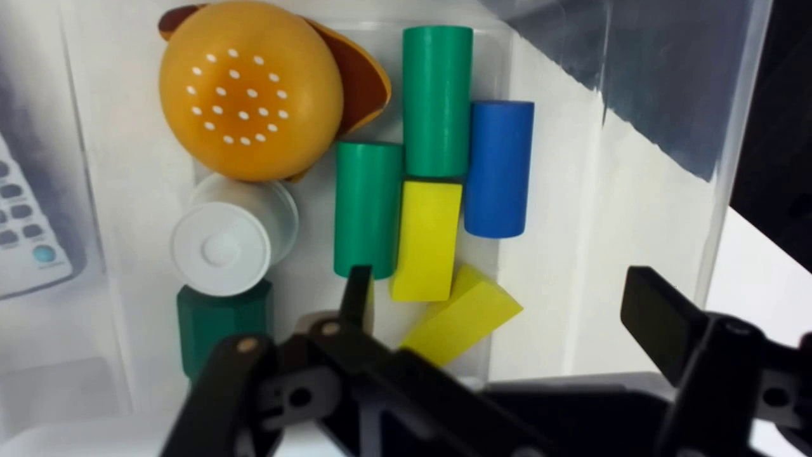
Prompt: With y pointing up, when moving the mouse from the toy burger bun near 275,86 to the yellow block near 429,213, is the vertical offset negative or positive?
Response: Negative

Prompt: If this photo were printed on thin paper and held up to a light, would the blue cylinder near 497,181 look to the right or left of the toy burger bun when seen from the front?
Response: Right

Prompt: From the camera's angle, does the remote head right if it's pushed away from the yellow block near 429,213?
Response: No

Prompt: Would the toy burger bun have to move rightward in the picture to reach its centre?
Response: Yes

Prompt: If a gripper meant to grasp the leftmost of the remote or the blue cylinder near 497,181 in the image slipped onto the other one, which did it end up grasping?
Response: The blue cylinder

